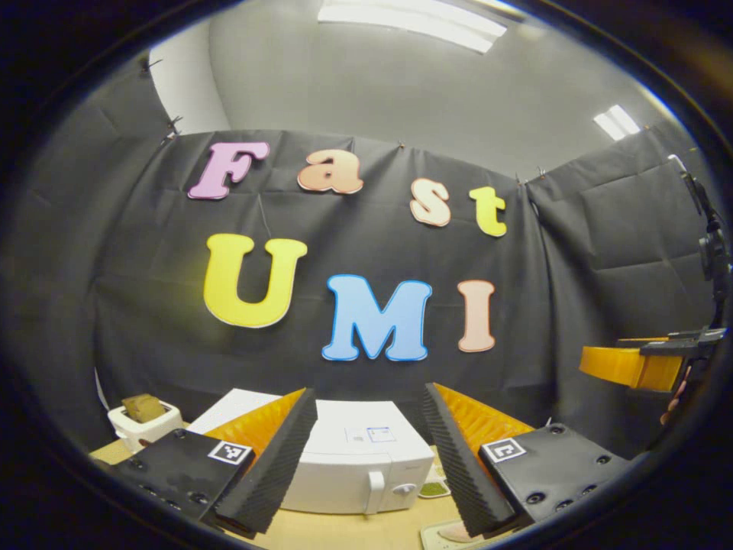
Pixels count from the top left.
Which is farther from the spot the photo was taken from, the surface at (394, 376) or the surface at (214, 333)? the surface at (394, 376)
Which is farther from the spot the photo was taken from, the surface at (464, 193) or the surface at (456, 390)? the surface at (464, 193)
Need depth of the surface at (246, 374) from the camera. 61.3 cm
